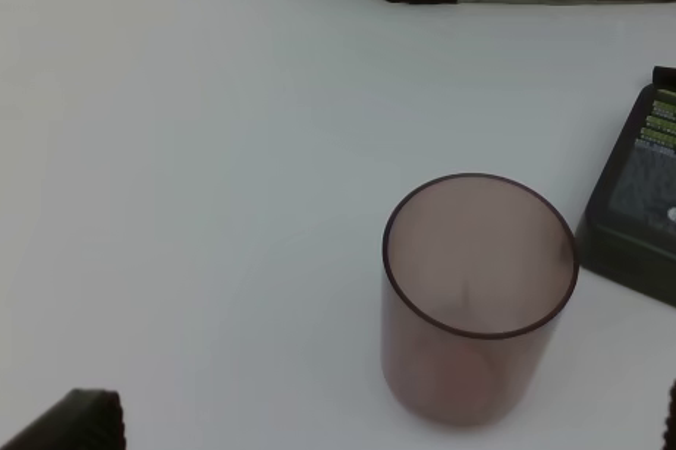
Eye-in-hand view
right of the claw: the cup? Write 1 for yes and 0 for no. 1
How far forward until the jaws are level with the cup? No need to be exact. 217 mm.
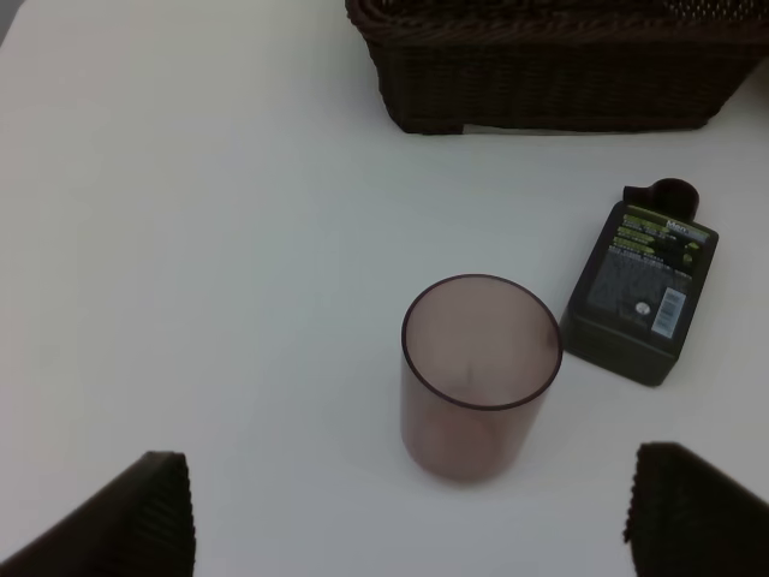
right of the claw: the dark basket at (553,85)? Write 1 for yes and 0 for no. 1
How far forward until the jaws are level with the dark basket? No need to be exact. 378 mm.
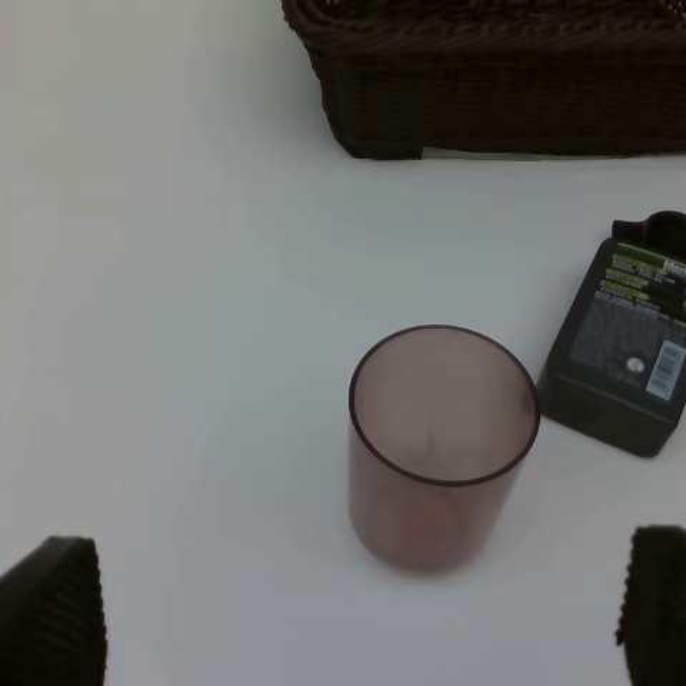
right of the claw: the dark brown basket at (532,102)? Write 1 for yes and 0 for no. 1
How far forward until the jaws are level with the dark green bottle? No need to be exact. 262 mm.
